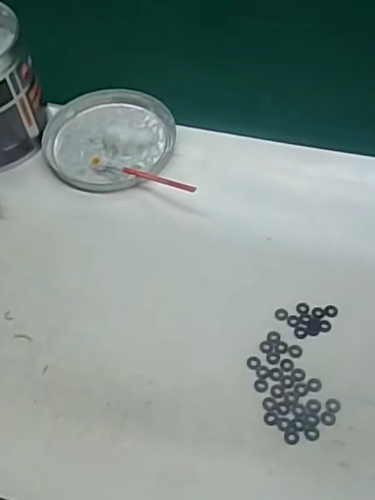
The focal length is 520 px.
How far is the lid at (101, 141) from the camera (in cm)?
52.0
